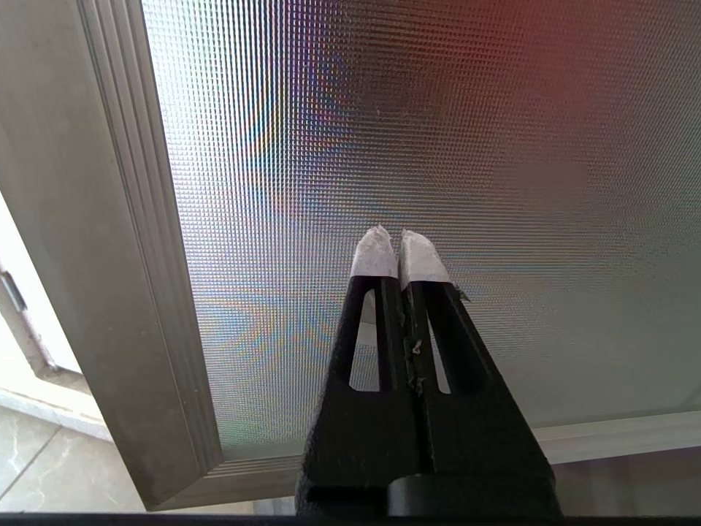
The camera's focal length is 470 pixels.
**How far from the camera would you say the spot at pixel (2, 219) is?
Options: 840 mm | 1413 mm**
840 mm

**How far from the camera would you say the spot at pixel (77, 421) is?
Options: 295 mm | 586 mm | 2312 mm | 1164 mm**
1164 mm

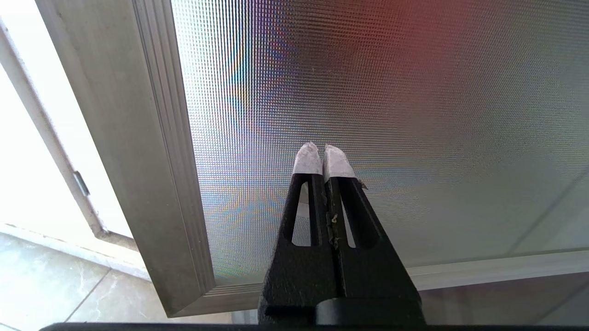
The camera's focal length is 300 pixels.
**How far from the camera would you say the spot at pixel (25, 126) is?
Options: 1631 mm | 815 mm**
815 mm

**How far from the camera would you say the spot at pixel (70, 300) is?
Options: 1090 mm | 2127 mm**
1090 mm

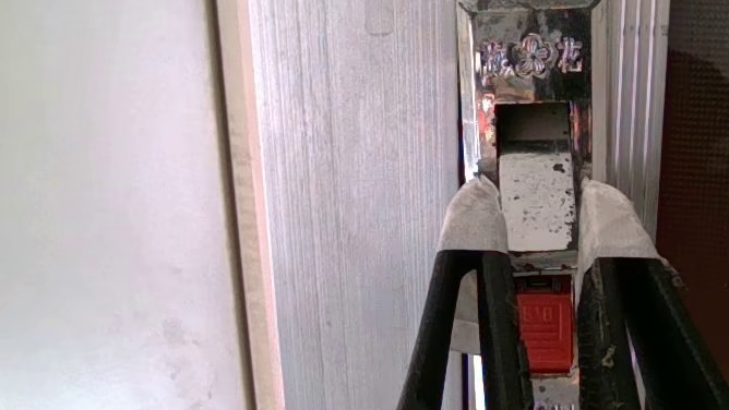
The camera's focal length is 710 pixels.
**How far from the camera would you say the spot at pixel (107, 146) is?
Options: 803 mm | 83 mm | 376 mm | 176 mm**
376 mm

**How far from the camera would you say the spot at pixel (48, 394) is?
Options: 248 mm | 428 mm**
428 mm

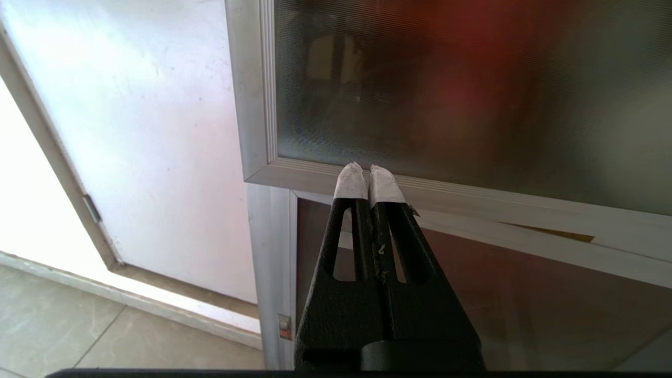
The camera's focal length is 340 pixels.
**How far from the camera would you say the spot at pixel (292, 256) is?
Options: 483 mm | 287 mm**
483 mm

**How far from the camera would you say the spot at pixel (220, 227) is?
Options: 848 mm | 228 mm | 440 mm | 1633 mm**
848 mm

